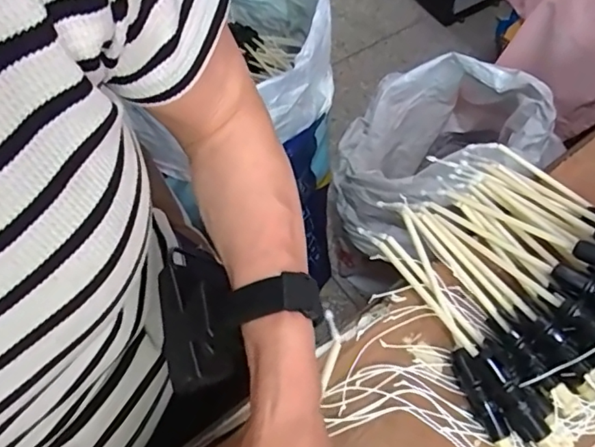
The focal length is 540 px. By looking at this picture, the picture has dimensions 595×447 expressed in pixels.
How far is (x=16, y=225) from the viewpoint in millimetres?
201

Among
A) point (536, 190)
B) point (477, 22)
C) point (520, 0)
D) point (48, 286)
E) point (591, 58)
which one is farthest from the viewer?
point (477, 22)

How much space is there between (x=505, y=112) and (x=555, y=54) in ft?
0.36

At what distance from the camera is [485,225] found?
459 millimetres

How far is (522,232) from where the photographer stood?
44.9 centimetres

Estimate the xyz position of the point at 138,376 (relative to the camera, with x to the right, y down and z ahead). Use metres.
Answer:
(-0.108, 0.104, 0.377)

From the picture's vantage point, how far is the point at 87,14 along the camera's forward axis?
202 millimetres

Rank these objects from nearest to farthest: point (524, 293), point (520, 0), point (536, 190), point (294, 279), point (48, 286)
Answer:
1. point (48, 286)
2. point (294, 279)
3. point (524, 293)
4. point (536, 190)
5. point (520, 0)

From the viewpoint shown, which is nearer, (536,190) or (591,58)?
(536,190)

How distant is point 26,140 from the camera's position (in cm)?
19.3

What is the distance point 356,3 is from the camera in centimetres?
170.1

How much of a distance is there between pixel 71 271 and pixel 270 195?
13.0 centimetres

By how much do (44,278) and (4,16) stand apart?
0.327ft

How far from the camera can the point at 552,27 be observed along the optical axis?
791mm

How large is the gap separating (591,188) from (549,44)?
390mm

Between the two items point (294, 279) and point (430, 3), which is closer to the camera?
point (294, 279)

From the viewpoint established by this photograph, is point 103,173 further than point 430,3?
No

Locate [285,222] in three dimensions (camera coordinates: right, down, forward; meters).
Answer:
(-0.007, -0.001, 0.326)

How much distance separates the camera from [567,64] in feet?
2.60

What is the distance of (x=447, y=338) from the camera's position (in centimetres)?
43.4

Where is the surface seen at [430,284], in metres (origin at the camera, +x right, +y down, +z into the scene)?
(0.108, 0.050, 0.439)

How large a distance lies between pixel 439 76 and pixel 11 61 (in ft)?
2.41

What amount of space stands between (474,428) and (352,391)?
94 millimetres
